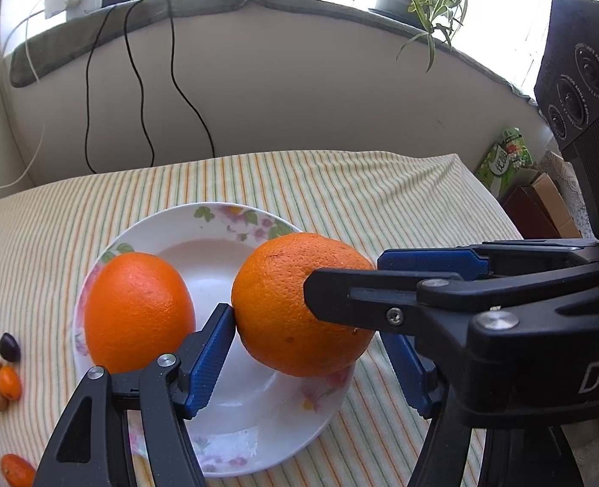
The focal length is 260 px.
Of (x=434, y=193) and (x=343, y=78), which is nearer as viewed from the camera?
(x=434, y=193)

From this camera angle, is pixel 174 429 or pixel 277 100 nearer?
pixel 174 429

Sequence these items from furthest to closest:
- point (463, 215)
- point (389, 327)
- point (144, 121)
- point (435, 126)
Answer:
1. point (435, 126)
2. point (144, 121)
3. point (463, 215)
4. point (389, 327)

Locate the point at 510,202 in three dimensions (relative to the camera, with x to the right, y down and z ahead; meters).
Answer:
(0.650, -0.124, 0.607)

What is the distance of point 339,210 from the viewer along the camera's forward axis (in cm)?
25.8

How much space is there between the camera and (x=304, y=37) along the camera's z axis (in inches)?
12.20

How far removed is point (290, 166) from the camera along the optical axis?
0.29 meters

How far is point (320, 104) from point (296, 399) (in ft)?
1.44

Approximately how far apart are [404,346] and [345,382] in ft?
0.20

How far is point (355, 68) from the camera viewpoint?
368 millimetres

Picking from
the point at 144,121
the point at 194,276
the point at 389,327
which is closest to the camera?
the point at 389,327

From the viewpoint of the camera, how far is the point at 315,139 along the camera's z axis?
0.47 metres

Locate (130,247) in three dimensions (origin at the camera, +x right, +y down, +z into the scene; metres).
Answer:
(-0.123, 0.003, 0.163)

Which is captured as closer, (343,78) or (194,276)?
(194,276)

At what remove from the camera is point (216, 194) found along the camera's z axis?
0.24 m

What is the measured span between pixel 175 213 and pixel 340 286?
0.15 meters

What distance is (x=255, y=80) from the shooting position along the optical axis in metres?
0.35

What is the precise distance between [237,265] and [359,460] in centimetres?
16.4

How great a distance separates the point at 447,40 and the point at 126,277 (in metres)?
0.44

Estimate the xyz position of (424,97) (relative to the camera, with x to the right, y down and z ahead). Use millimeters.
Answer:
(258, -304, 440)

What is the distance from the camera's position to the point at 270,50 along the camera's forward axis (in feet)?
1.03

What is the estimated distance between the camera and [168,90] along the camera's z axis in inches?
12.30

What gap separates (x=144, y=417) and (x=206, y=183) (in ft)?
0.77
